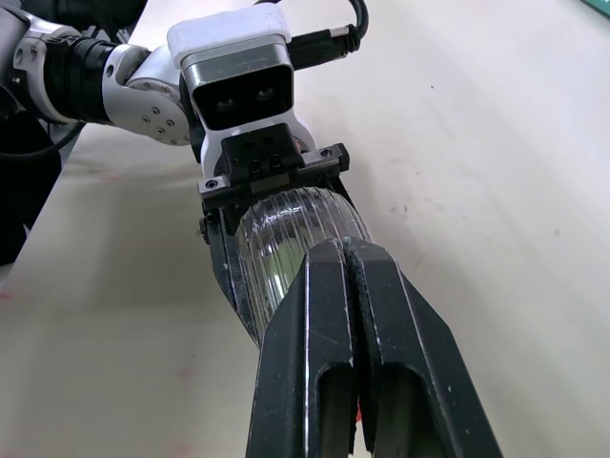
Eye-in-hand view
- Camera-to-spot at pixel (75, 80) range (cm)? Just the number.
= 25.7
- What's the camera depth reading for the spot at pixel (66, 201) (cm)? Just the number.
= 29.2
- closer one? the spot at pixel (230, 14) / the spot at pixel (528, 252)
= spot at pixel (230, 14)
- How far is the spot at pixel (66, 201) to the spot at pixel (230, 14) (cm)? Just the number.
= 22.2
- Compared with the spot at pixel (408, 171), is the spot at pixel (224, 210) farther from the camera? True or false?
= false
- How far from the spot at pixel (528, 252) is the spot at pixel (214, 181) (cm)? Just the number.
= 21.7
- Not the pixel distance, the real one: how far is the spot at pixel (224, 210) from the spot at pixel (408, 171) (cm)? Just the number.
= 19.0
